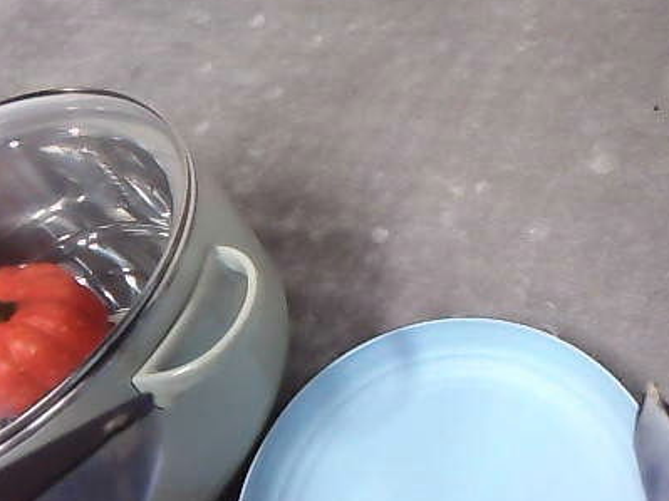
The 3D distance between pixel (411, 263) and the small orange-red ribbed pumpkin seen at (22, 332) comes to 21.3 cm.
When pixel (98, 382) and the small orange-red ribbed pumpkin seen at (22, 332) are compared by distance to the camera, the closer is pixel (98, 382).
Pixel (84, 59) has a depth from the camera of 74.4 cm.
Of pixel (580, 389) and pixel (480, 242), the one with the larger depth is pixel (480, 242).
